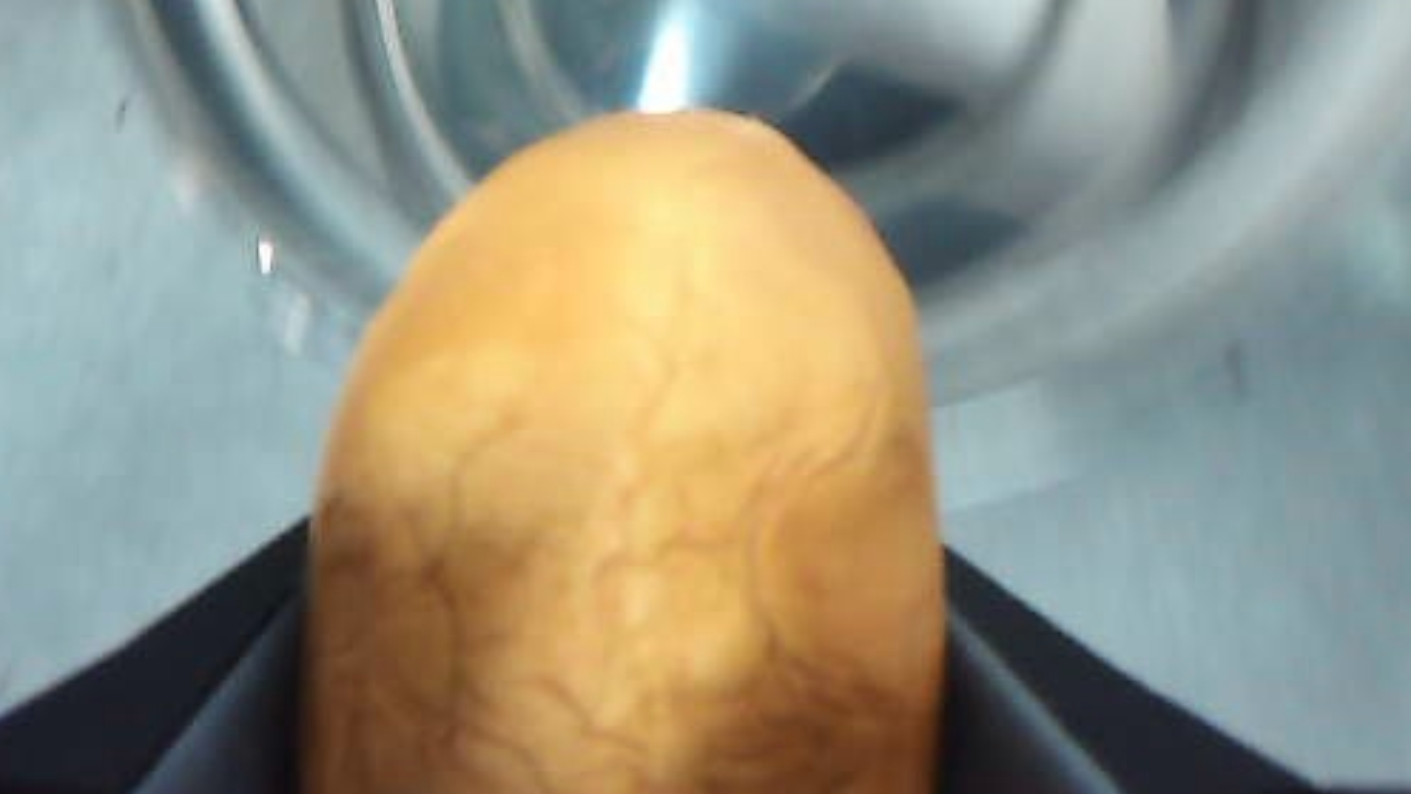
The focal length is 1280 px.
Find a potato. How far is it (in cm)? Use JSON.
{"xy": [624, 618], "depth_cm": 8.1}
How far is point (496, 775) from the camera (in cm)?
8.1
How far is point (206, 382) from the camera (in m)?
0.354
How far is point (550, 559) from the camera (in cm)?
8.2
